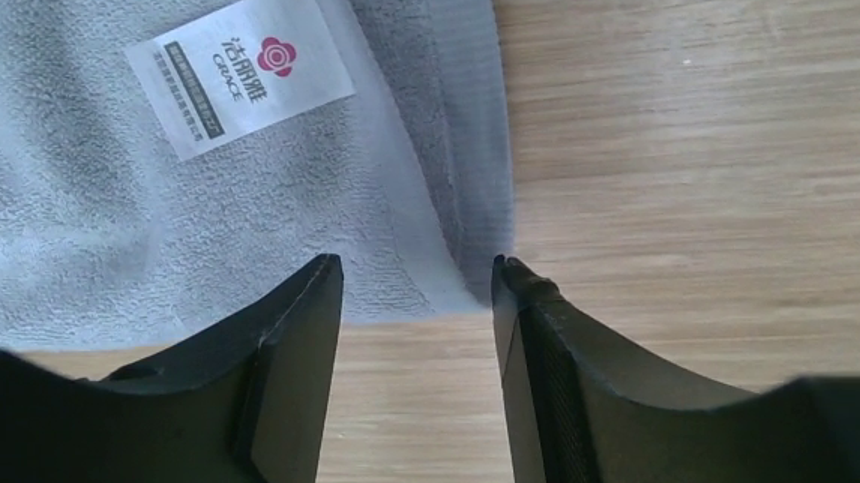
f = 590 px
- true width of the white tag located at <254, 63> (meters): 0.030
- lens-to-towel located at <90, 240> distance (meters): 0.171
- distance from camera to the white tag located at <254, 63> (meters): 0.145
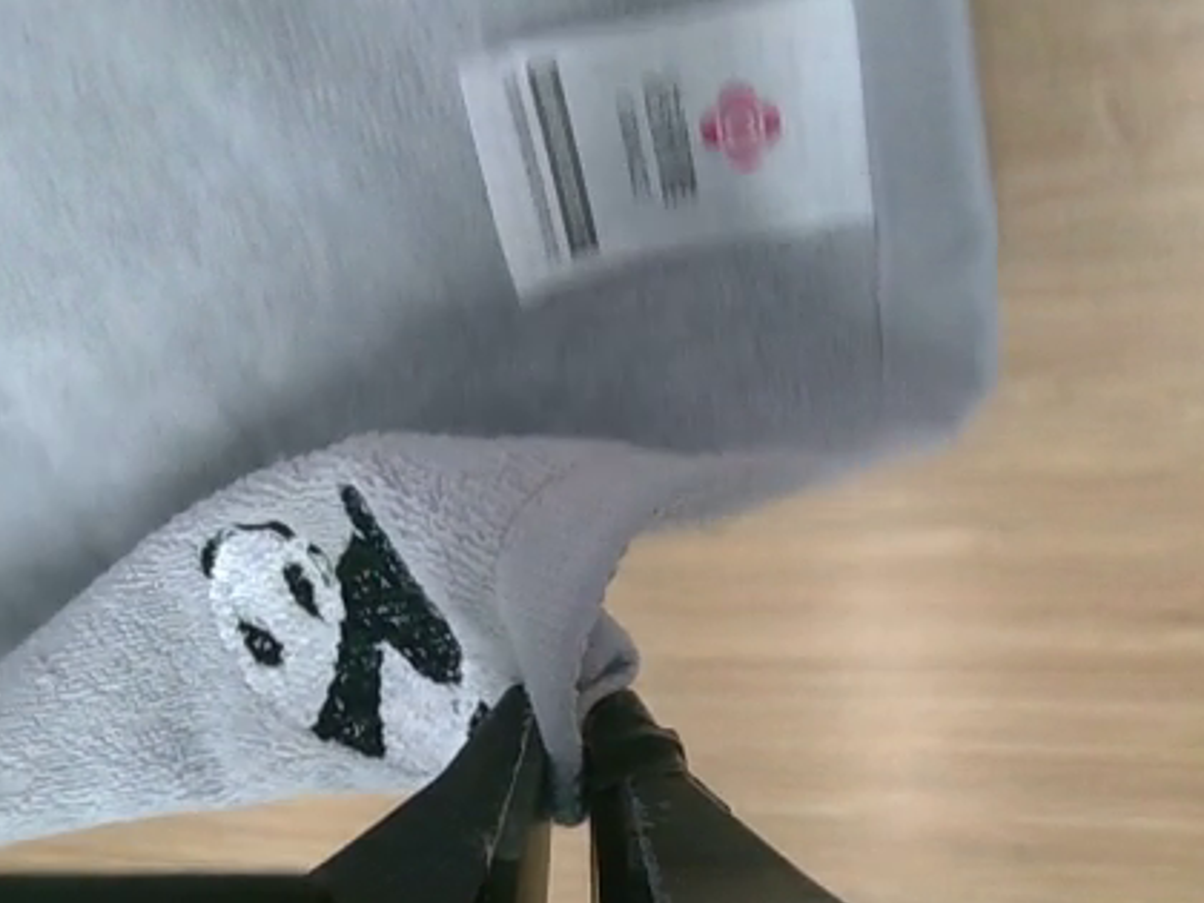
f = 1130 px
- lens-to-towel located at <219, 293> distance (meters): 0.178
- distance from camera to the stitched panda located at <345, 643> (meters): 0.163
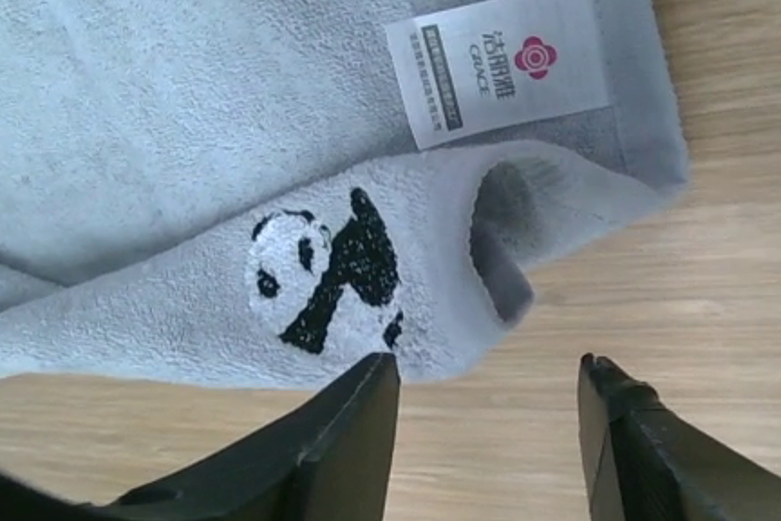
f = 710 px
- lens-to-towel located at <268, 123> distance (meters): 0.205
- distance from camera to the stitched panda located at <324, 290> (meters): 0.200
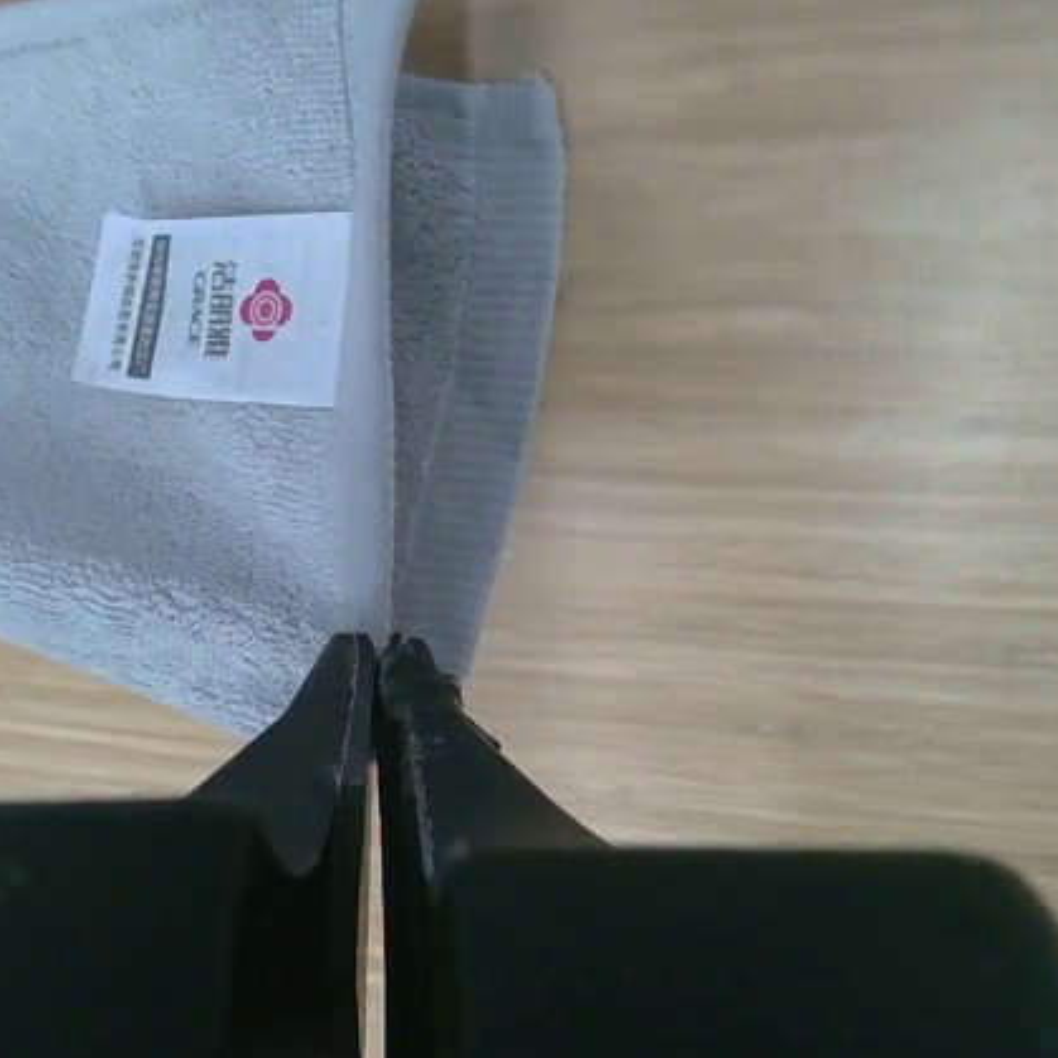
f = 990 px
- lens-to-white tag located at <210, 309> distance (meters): 0.189
